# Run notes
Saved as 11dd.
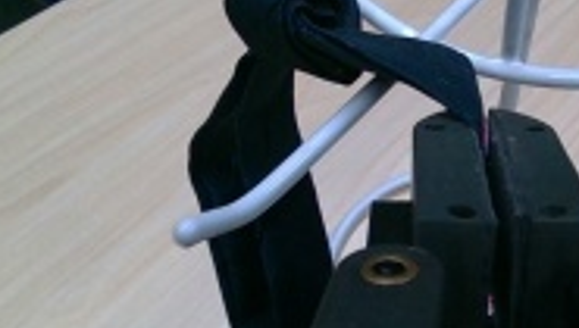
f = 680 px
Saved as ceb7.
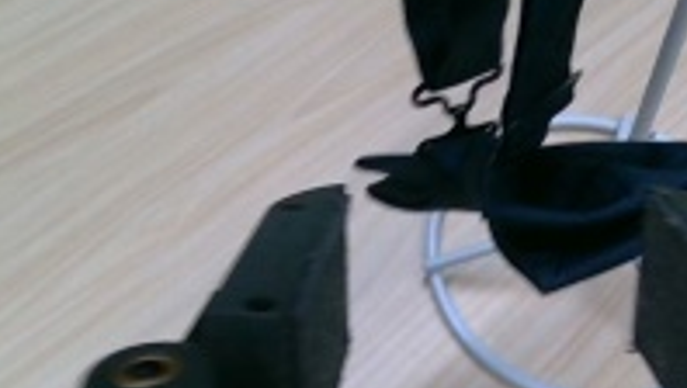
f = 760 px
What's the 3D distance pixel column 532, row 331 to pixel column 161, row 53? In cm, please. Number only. 22.1
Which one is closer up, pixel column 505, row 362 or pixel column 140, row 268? pixel column 505, row 362
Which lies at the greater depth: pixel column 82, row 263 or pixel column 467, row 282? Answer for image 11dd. pixel column 82, row 263
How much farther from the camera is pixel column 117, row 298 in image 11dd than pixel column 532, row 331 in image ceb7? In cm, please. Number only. 4.6
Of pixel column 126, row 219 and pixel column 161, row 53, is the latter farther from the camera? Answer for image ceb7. yes
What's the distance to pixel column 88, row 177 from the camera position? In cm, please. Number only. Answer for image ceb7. 34.1
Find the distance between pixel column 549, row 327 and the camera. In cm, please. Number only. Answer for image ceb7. 28.1
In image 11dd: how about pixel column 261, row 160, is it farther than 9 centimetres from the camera yes
